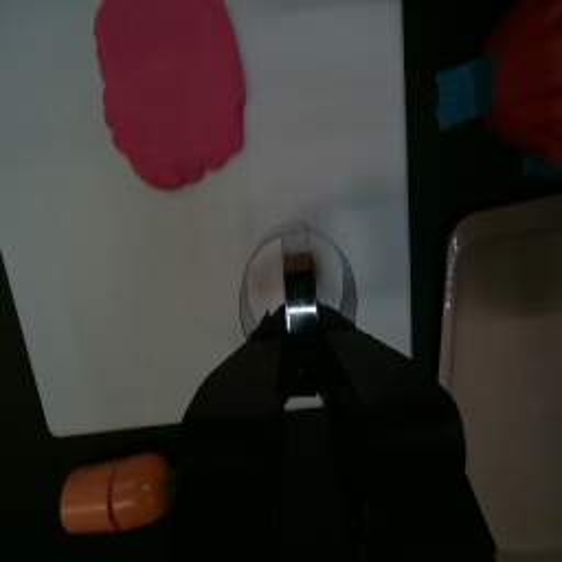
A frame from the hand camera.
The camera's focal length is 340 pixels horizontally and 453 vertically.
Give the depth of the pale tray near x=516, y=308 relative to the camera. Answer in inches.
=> About 8.9 inches from the camera.
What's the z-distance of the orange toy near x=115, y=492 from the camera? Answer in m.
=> About 0.238 metres from the camera.
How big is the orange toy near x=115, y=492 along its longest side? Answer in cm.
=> My estimate is 7.8 centimetres.
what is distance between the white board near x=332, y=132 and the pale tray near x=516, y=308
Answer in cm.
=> Just about 15.1 centimetres.
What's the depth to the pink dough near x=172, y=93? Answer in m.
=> Depth: 0.203 metres.
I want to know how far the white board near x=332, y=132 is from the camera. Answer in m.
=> That's 0.205 metres.
